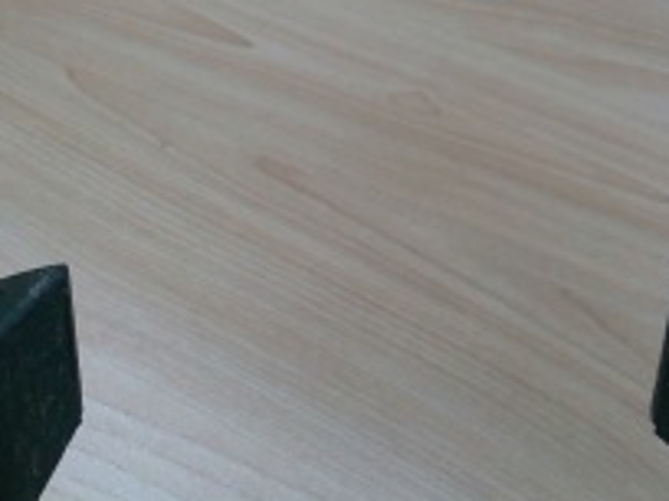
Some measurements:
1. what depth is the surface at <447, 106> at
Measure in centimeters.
28.2 centimeters
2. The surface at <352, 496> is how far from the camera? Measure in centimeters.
19.6 centimeters
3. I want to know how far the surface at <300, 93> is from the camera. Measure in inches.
11.1 inches
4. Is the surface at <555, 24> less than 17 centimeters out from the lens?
no
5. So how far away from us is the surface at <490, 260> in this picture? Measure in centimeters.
24.2 centimeters
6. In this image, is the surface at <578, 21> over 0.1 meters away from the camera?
yes
